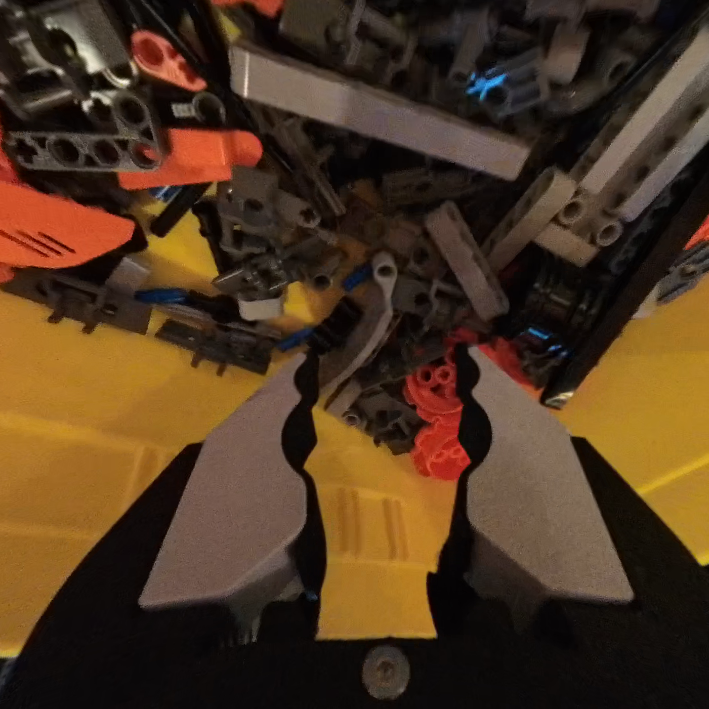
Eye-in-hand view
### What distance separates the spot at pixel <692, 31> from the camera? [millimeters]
91 mm

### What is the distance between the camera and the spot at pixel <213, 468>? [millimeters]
87 mm

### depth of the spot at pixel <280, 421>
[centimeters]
10.0 cm

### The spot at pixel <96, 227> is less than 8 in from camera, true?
yes

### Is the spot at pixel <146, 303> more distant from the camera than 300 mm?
no

